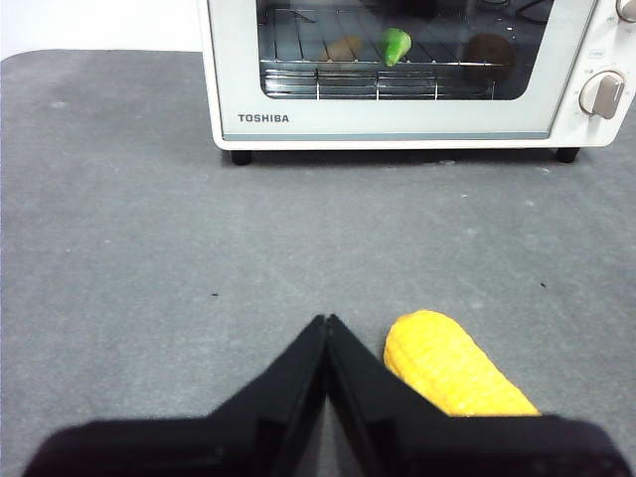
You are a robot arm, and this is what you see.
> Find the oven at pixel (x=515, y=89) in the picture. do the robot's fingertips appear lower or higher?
lower
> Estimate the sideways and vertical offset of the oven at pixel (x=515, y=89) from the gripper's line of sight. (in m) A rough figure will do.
0.16 m to the right, 0.05 m up
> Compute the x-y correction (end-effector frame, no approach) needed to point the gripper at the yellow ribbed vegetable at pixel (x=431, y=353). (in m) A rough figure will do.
0.05 m to the right, 0.05 m down
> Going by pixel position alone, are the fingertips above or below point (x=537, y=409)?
above
